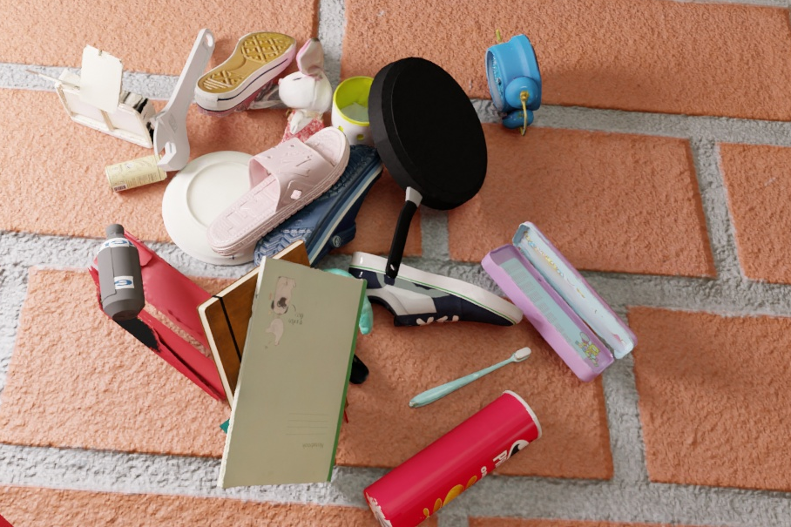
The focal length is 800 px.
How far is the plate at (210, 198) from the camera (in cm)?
112.5
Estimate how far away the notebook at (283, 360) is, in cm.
92.8
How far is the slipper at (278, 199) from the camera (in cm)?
105.8
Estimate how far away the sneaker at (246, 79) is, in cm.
119.2
